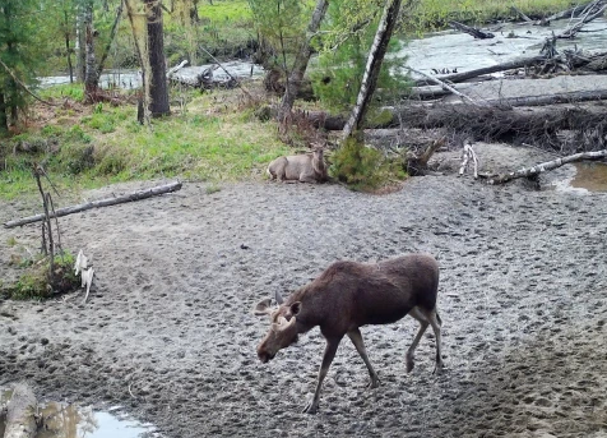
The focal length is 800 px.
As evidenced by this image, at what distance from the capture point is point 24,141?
19.6 metres

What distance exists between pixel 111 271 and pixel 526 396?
21.6ft

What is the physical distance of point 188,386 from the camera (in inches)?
333

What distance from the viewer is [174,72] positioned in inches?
1217

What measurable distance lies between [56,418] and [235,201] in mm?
7429

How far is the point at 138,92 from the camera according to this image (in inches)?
965

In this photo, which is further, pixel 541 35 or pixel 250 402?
pixel 541 35

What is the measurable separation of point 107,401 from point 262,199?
712 cm

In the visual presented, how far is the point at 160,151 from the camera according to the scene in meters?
18.3

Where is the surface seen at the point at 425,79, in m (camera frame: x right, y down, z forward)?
(3.80, -4.34, 24.97)

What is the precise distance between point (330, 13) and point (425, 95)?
18.8 feet

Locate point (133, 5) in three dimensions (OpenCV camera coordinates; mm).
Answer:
(-1054, -1318, 4896)

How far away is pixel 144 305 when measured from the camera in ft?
34.8

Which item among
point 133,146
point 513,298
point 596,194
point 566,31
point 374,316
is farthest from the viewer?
point 566,31

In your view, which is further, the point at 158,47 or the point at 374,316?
the point at 158,47

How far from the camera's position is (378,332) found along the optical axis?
957 cm

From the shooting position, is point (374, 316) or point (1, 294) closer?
point (374, 316)

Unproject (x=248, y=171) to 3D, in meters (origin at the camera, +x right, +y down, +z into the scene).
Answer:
(-1.20, -1.02, 17.17)

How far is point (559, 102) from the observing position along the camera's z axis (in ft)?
68.4

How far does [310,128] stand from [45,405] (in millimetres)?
13232

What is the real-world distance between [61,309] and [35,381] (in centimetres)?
192

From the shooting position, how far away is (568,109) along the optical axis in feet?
62.3

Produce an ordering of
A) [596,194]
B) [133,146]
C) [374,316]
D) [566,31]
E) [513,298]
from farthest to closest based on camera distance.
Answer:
[566,31], [133,146], [596,194], [513,298], [374,316]
